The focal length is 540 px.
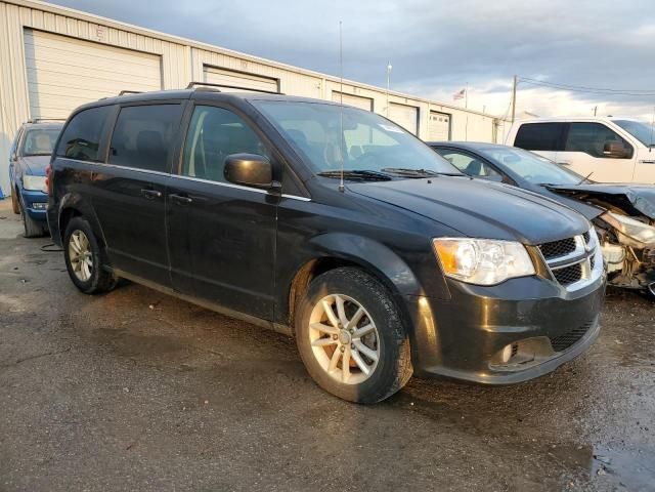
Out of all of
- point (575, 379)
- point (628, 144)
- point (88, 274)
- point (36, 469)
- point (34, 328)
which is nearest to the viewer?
point (36, 469)

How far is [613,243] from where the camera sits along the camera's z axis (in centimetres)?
482

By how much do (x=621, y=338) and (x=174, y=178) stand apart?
3.61m

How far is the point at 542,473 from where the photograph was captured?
7.92ft

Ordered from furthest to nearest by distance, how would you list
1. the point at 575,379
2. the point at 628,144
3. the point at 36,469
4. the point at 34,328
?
the point at 628,144
the point at 34,328
the point at 575,379
the point at 36,469

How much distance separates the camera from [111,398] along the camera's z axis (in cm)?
309

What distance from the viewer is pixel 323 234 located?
3012 mm

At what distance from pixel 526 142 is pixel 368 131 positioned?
6.41 m

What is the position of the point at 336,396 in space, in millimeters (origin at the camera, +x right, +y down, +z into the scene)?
(50, 861, 3084)

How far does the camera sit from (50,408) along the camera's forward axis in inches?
117

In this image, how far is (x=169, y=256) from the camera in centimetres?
395

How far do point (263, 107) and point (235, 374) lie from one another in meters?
1.77

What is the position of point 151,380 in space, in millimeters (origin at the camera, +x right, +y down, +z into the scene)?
(-1086, 833, 3322)

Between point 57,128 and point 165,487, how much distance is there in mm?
8851

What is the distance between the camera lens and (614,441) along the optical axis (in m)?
2.68

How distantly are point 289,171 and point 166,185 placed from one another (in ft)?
3.76

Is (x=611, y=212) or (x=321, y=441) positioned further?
(x=611, y=212)

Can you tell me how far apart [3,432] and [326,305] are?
177 centimetres

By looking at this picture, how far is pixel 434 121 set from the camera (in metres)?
31.9

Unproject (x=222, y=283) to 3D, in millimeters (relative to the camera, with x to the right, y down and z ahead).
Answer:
(-700, 249, 3586)

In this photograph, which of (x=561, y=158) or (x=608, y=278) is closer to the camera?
(x=608, y=278)

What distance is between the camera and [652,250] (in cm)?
473

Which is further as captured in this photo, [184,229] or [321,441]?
[184,229]
